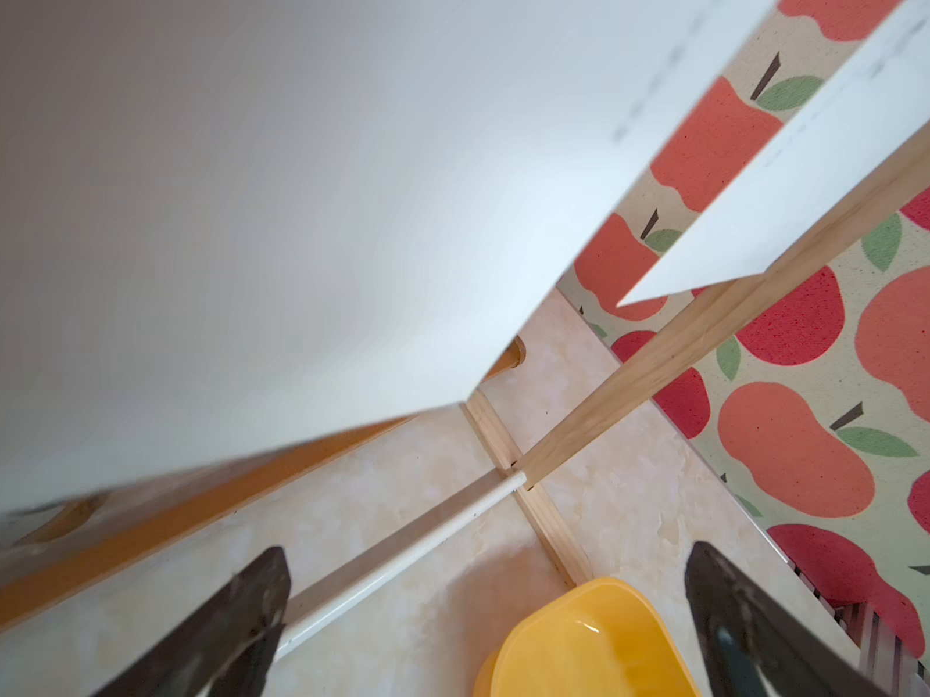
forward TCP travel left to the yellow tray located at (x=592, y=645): 13 cm
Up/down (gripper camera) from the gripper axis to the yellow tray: Down
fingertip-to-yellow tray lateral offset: Right: 9 cm
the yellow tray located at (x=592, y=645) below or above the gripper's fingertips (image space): Below
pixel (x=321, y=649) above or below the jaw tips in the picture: Below
